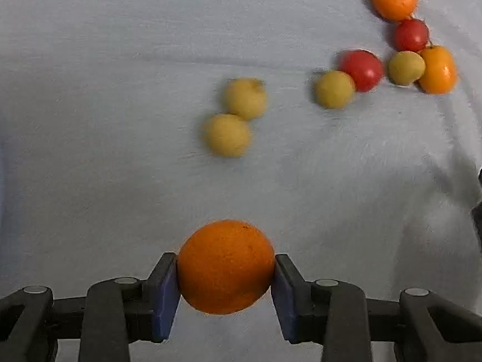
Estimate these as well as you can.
Question: How far do you reckon the grey cloth at pixel (99, 1) is from the orange at pixel (226, 262)?
Answer: 21.8 cm.

Question: how wide would u say the orange at pixel (226, 262) is
Answer: 3.2 cm.

Question: closer one? the grey cloth at pixel (99, 1) / the orange at pixel (226, 262)
Answer: The orange.

